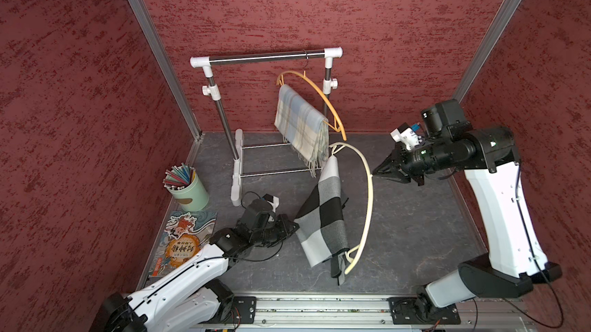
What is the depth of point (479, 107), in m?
0.972
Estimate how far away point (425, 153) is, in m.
0.507
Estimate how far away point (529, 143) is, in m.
0.755
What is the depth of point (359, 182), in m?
1.065
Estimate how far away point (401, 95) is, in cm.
110.3
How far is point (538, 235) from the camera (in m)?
0.729
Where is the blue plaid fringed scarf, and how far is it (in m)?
(299, 123), 0.920 m
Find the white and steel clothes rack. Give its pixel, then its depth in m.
(234, 141), 1.153 m
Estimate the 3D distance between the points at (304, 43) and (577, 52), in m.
0.753
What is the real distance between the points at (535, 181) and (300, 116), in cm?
74.5
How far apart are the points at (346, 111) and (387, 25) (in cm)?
40.3
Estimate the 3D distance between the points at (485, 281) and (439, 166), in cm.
21.4
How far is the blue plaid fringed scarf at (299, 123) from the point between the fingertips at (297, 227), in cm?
36.8
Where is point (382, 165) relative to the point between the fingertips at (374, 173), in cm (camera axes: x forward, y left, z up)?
-2.0, -1.3, 2.0
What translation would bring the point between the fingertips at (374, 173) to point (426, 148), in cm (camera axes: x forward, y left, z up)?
-11.1, -7.6, 5.9
